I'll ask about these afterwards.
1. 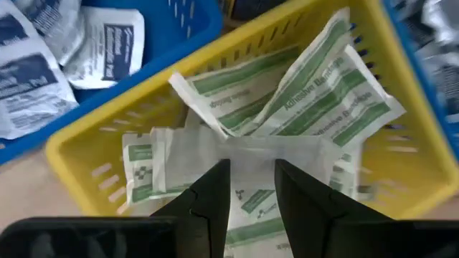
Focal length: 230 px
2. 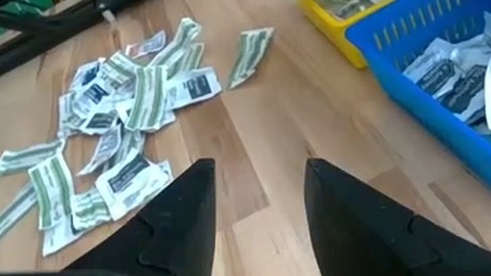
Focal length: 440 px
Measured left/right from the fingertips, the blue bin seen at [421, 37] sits 130mm to the right.
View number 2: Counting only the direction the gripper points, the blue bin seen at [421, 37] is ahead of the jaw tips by 214mm.
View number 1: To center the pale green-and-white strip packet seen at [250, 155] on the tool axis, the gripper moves 1mm to the left and 10mm up.
